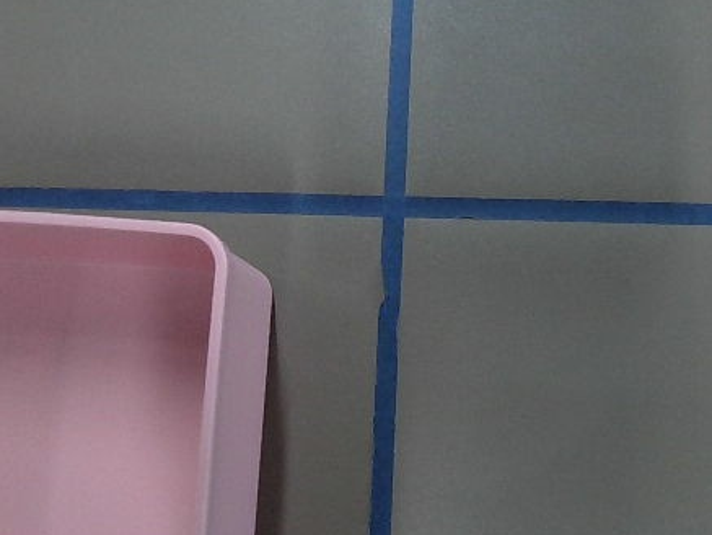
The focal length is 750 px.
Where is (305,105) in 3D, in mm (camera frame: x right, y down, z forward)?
(-25, -79, 368)

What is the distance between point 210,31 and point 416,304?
0.169 metres

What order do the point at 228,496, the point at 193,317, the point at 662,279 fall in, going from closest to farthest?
1. the point at 228,496
2. the point at 662,279
3. the point at 193,317

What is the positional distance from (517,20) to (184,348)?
0.735ft

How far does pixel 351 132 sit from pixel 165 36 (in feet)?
0.347

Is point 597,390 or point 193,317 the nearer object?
point 597,390

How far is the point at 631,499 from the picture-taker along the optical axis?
33.9 cm

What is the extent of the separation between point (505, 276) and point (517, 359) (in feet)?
0.128

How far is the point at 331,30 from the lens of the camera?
368 mm

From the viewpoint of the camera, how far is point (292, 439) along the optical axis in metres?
0.360

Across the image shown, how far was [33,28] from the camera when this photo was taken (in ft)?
1.271

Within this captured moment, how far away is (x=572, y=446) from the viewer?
34.4 cm

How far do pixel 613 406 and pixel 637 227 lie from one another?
0.084 m

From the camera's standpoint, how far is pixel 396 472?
353mm

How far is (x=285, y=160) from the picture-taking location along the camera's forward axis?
36.7 centimetres

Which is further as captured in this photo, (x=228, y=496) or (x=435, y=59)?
(x=435, y=59)

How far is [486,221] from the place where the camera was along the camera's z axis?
354mm

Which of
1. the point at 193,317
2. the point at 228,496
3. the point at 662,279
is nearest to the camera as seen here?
the point at 228,496

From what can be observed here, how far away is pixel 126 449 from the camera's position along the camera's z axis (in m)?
0.366

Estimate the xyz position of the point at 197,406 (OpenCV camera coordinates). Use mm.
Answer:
(-74, 65, 364)

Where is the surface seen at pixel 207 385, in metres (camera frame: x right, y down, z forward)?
(-0.049, 0.039, 0.258)

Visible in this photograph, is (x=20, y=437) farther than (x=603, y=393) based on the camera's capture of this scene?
Yes

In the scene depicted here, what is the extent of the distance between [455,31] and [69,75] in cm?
19.4
